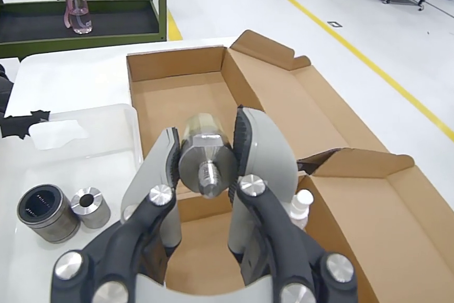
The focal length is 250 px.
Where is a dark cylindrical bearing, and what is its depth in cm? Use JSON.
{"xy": [50, 219], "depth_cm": 28.6}
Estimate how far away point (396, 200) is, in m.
0.41
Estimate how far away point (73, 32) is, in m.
1.00
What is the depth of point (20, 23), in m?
0.99
